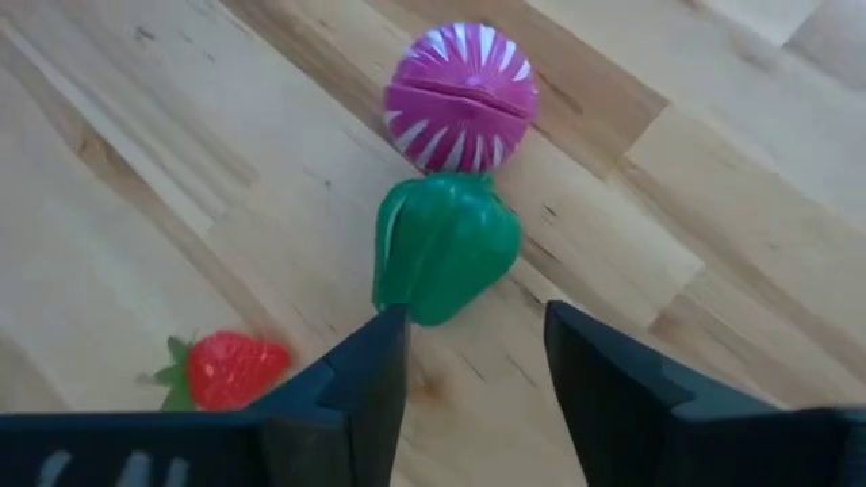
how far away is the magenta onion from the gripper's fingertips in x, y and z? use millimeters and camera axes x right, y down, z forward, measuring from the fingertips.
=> (-5, -66, 33)
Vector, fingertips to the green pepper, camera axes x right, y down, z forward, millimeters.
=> (-9, -17, 32)
